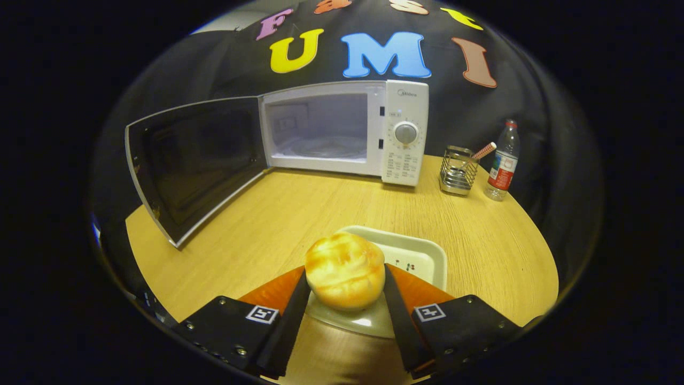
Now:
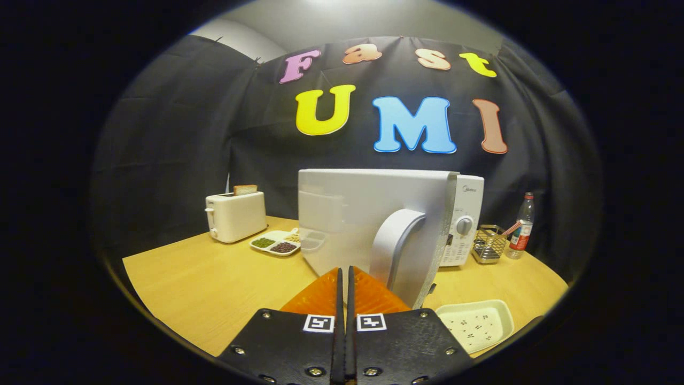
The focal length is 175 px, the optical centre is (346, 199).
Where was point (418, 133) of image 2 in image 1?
[388, 60]
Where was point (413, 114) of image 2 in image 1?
[383, 45]
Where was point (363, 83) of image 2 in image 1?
[332, 25]
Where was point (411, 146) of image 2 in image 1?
[381, 71]
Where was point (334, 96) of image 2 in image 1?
[303, 40]
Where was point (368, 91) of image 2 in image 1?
[337, 31]
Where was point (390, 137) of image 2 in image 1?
[359, 64]
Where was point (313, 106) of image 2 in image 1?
[285, 50]
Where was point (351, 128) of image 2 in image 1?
[321, 62]
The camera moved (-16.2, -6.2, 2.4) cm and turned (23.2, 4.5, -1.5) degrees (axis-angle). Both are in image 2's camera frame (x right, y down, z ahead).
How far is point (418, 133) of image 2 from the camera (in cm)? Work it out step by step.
In image 1: (388, 60)
Lens distortion: too large to triangulate
Depth by eye ≈ 60.8 cm
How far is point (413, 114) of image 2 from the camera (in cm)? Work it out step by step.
In image 1: (383, 45)
Lens distortion: too large to triangulate
Depth by eye ≈ 60.3 cm
